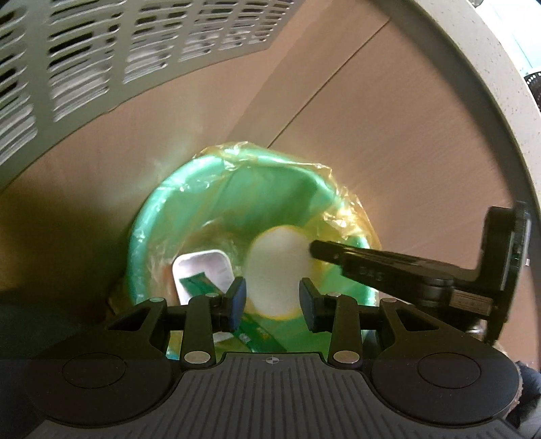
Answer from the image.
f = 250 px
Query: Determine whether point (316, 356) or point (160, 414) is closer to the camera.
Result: point (160, 414)
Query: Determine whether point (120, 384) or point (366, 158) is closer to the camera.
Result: point (120, 384)
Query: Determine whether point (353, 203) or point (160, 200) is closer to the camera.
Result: point (160, 200)
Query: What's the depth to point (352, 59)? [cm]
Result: 23.0 cm
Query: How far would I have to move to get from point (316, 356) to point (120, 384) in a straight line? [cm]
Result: 5.2 cm
